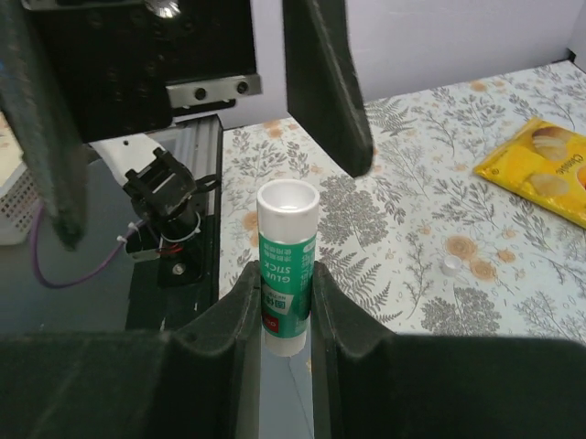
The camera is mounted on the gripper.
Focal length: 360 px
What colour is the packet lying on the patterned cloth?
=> Mostly yellow.
camera to pixel 59,312 distance pls
=> Looks like 0.525 m.
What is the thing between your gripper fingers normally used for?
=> It is used for sticking paper and similar materials together.
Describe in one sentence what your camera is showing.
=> A glue stick with a green and white label is held upright between dark gripper fingers, with a leaf-and-flower patterned cloth, a yellow packet and part of another robotic device behind it.
Would you say the point at 287,264 sits under 0.3 m away from the camera? True or false?
=> true
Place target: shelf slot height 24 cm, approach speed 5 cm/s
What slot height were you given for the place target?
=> 24 cm
